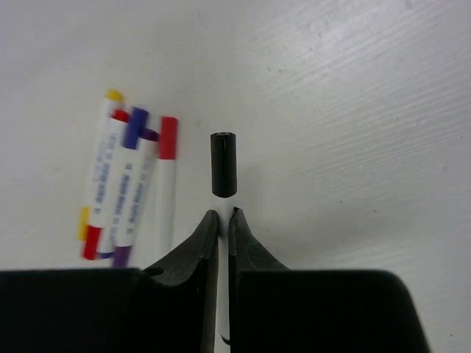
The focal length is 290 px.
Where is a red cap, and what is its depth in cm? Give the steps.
Location: (167, 139)
Opposite edges: (167, 159), (169, 116)
Size in the image = √((169 - 167)² + (159 - 116)²) = 43 px
True size ≈ 3.0 cm
Depth = focal length · true size / size in the image = 290 · 3.0 / 43 = 20.2 cm
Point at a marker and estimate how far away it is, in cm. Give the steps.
Location: (169, 124)
Opposite edges: (156, 188), (174, 188)
Size in the image = 174 - 156 = 18 px
True size ≈ 1.4 cm
Depth = focal length · true size / size in the image = 290 · 1.4 / 18 = 22.6 cm
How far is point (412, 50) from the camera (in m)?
0.167
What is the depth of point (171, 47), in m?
0.204
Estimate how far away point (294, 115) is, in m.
0.188
